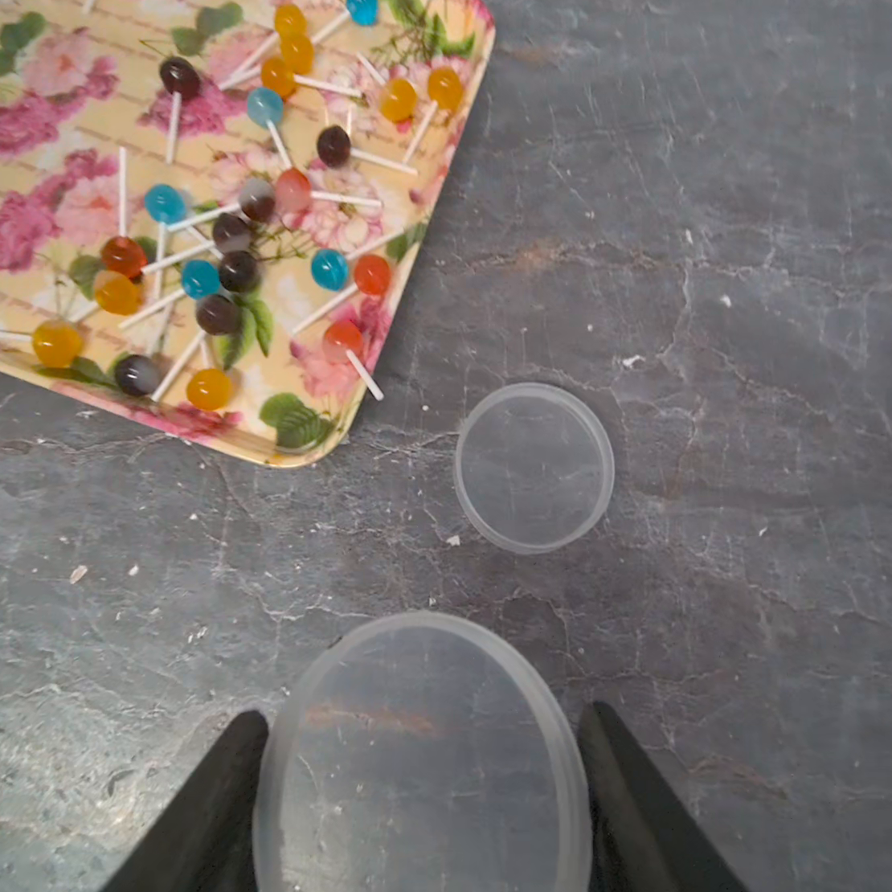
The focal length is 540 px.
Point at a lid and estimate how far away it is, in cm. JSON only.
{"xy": [532, 453], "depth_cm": 19.5}
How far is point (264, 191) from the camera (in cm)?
20.7
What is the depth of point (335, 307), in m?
0.208
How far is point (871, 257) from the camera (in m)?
0.221
